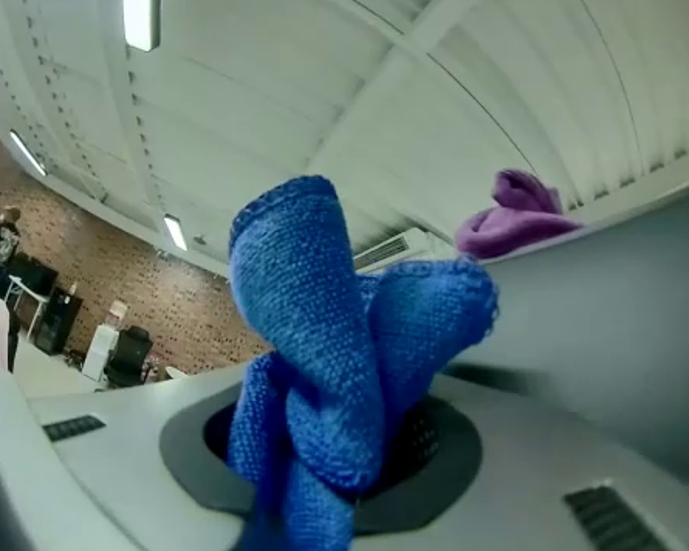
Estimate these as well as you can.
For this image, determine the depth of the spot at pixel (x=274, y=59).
approximately 88.9 cm

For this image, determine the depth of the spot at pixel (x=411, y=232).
approximately 189.3 cm

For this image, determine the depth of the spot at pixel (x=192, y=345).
approximately 341.9 cm

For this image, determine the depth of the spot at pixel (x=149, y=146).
approximately 165.8 cm

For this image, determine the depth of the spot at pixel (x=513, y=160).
approximately 119.2 cm

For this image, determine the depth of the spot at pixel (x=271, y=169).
approximately 174.5 cm

